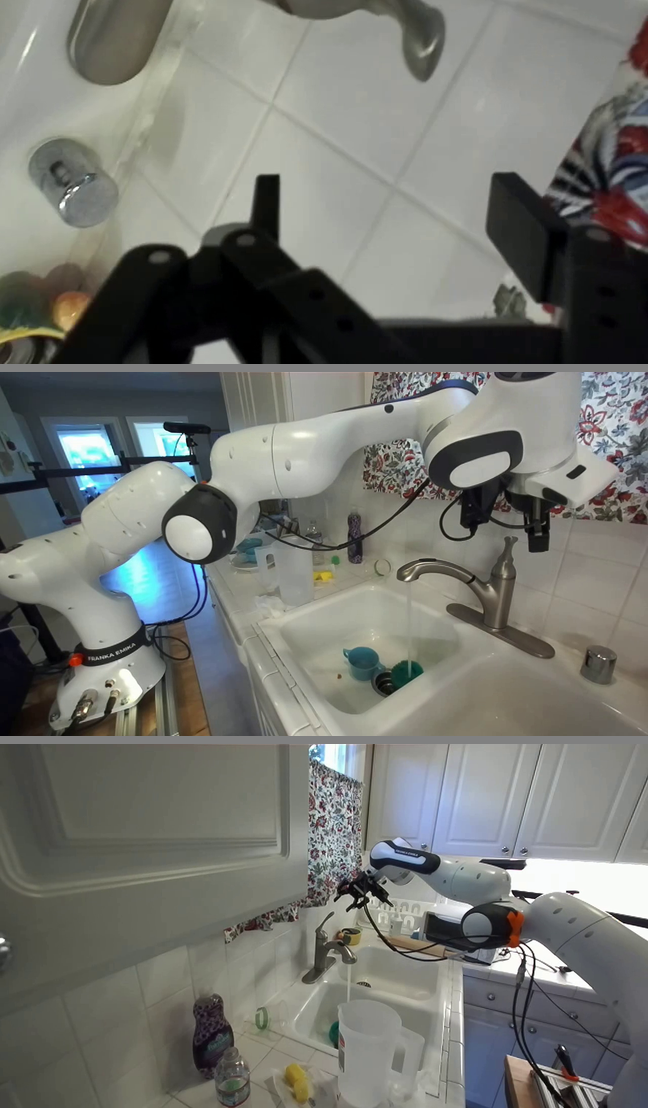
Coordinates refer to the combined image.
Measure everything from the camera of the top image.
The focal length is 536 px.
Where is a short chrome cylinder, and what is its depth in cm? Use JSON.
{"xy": [74, 182], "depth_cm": 35.8}
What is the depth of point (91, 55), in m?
0.380
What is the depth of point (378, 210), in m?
0.301
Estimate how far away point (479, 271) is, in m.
0.260
